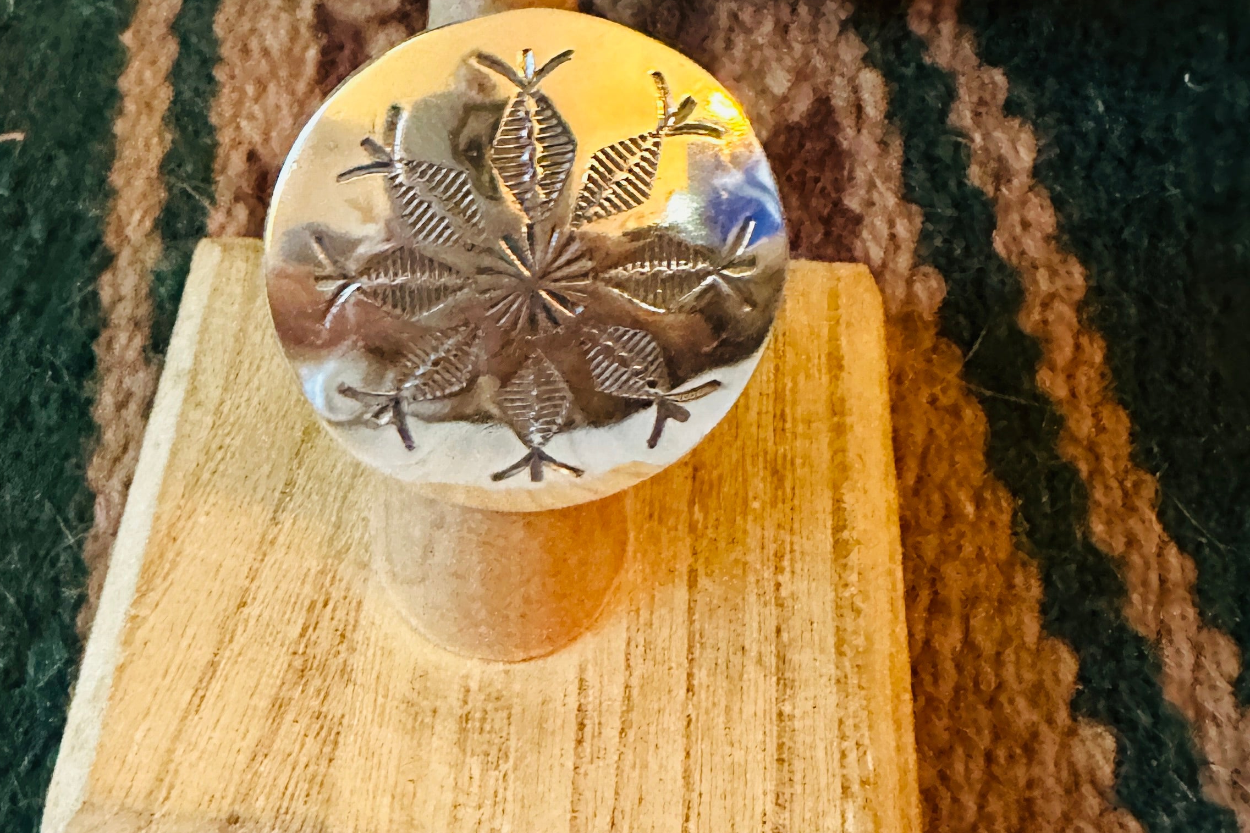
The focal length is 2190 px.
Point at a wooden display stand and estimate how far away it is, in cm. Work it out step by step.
Location: (537, 760)
Edges: (91, 647), (909, 720)
Size in pixels = √((909 − 91)² + (720 − 647)²) = 821 px
Actual size ≈ 7.3 cm
Distance from the camera = focal length × actual size / size in pixels = 2190 × 7.3 / 821 = 19.5 cm
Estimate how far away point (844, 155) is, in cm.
25.1
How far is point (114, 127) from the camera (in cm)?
26.6
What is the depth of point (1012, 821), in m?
0.203
